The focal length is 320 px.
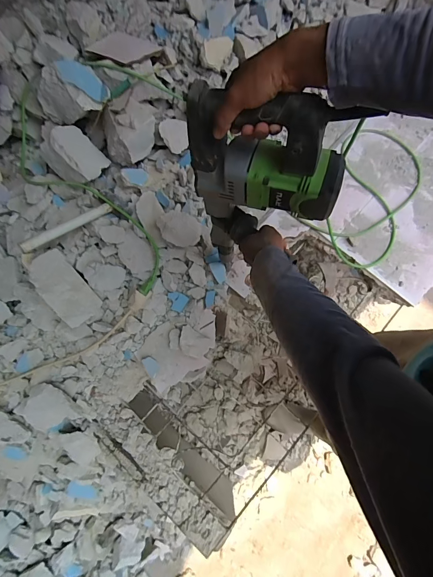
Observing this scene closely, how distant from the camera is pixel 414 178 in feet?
3.36

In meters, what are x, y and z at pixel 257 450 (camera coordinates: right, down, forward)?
(0.170, 0.668, 1.315)

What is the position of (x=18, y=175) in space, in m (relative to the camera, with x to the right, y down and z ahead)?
(-0.642, -0.366, 1.033)

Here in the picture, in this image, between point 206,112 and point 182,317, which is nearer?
point 206,112

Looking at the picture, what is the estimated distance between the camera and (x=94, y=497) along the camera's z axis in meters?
0.99

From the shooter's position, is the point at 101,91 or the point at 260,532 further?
the point at 260,532

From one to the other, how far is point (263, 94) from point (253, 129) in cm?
5.3

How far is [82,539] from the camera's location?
117.6 centimetres

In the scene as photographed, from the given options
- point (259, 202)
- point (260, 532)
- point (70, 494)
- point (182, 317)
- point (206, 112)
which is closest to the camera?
point (206, 112)

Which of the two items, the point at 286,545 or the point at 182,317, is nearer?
the point at 182,317

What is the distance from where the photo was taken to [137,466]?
845mm

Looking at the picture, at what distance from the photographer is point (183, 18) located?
98.3 cm

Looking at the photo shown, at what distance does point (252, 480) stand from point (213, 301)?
2.888 feet

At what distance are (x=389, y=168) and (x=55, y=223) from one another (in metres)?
1.06

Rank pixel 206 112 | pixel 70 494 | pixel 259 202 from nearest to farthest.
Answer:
pixel 206 112
pixel 259 202
pixel 70 494

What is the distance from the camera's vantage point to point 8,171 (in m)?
1.08

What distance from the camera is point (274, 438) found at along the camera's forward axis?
1317mm

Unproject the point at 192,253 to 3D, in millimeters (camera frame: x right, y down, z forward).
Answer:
(-66, -96, 889)

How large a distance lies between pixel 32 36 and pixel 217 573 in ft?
6.67

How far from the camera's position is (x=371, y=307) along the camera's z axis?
1.47 metres

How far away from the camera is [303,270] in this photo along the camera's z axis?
59.80 inches

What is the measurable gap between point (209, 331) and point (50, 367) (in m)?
0.44

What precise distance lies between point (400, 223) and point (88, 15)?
44.31 inches
